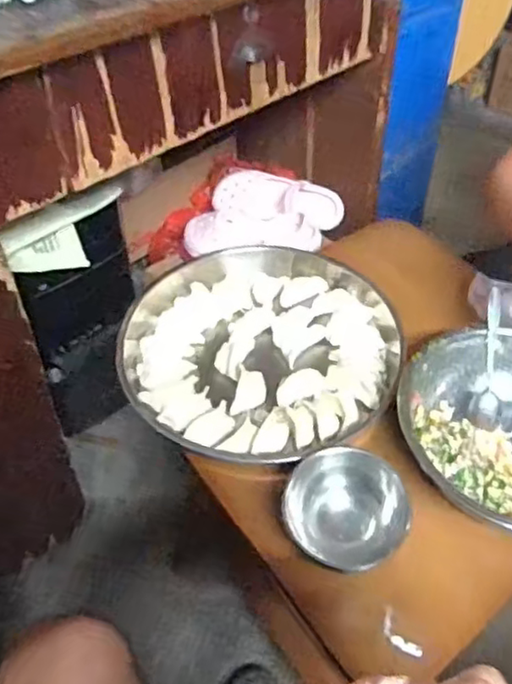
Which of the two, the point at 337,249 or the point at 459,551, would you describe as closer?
the point at 459,551

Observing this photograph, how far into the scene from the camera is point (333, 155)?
1.238m

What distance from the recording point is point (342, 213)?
1.234 m

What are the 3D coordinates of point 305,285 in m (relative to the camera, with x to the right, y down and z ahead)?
(0.066, -0.075, 0.827)

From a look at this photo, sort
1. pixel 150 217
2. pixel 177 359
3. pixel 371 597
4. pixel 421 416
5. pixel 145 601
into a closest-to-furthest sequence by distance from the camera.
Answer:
1. pixel 371 597
2. pixel 421 416
3. pixel 177 359
4. pixel 145 601
5. pixel 150 217

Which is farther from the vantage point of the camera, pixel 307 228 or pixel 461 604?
pixel 307 228

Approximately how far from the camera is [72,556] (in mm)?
1153

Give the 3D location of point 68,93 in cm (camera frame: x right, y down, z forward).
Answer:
(-19.7, -26.4, 67.4)

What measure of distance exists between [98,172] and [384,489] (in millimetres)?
473

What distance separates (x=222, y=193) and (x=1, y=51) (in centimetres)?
69.0

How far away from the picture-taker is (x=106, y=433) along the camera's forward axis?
1194mm

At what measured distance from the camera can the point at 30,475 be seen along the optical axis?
0.896 meters

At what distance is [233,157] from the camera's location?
53.21 inches

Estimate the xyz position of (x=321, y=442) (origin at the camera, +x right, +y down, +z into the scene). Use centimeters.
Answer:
(6.8, 10.0, 66.6)

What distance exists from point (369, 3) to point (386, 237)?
1.185 ft

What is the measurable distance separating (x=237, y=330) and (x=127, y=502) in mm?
523

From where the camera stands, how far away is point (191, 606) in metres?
1.037

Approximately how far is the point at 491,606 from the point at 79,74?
2.156 feet

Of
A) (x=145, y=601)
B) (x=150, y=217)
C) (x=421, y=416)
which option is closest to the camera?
(x=421, y=416)

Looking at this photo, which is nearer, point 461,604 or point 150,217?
point 461,604

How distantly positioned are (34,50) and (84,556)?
842 millimetres

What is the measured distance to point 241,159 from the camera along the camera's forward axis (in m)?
1.356

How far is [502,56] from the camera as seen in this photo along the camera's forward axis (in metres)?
2.147
